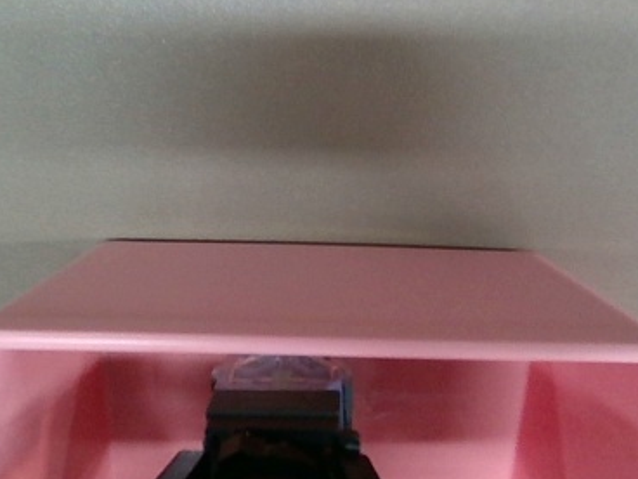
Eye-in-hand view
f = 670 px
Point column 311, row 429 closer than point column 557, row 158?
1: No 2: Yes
2: Yes
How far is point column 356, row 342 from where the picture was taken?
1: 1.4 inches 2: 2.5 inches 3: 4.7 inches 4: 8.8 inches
3: 4.7 inches
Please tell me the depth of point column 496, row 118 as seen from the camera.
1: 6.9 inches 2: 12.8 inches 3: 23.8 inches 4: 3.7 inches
1: 6.9 inches
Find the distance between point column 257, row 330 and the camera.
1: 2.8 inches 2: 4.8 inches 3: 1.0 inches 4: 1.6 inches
2: 4.8 inches
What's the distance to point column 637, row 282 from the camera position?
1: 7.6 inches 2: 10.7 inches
1: 7.6 inches
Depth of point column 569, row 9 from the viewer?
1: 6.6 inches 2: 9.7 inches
1: 6.6 inches
